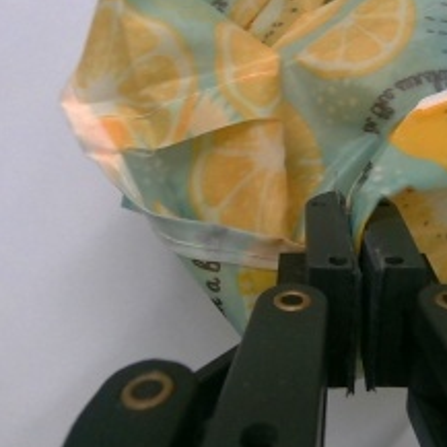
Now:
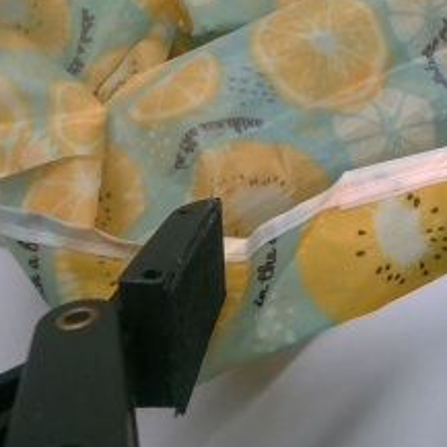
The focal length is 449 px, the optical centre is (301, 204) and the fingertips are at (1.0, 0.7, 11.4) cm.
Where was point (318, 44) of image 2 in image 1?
out of view
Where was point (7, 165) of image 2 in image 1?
[171, 132]
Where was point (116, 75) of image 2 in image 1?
[266, 14]
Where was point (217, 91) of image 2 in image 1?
[412, 35]
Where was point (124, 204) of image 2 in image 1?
[298, 173]
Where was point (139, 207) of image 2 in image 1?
[316, 175]
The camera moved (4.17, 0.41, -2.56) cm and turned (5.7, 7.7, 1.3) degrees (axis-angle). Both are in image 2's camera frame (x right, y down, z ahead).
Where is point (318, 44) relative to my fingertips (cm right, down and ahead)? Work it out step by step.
Match in image 1: out of view, so can't triangulate
Depth by eye ≈ 15.9 cm
Right of the camera = (x − centre x) × depth / focal length = (318 − 301) × 15.9 / 449 = 0.6 cm
Down from the camera = (y − centre y) × depth / focal length = (44 − 204) × 15.9 / 449 = -5.7 cm
From the fingertips = (right, down, depth) − fingertips = (0.6, -5.7, 15.9) − (1.0, 0.7, 11.4) = (-0.4, -6.4, 4.5) cm
If I closed now, would that point be between the fingertips? no
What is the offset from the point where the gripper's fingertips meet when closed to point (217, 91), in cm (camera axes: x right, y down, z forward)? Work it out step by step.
Match in image 1: (412, 35)
Lens distortion: small
With the camera's turn undone = (412, 35) rotated by (-5.7, -7.7, -1.3) degrees = (344, 86)
Shift in x = 344 − 217 = 127 px
Pixels from centre = 344 − 301 = 43 px
Depth = (focal length × move right − pixels from centre × move ahead) / shift = (449 × 4.17 − 43 × (-2.56)) / 127 = (1872.33 − (-110.08)) / 127 = 1982.41 / 127 = 15.6 cm
Right of the camera = (x − centre x) × depth / focal length = (217 − 301) × 15.6 / 449 = -2.9 cm
Down from the camera = (y − centre y) × depth / focal length = (91 − 204) × 15.6 / 449 = -3.9 cm
From the fingertips = (right, down, depth) − fingertips = (-2.9, -3.9, 15.6) − (1.0, 0.7, 11.4) = (-3.9, -4.6, 4.2) cm
If I closed now, would that point be between the fingertips? no
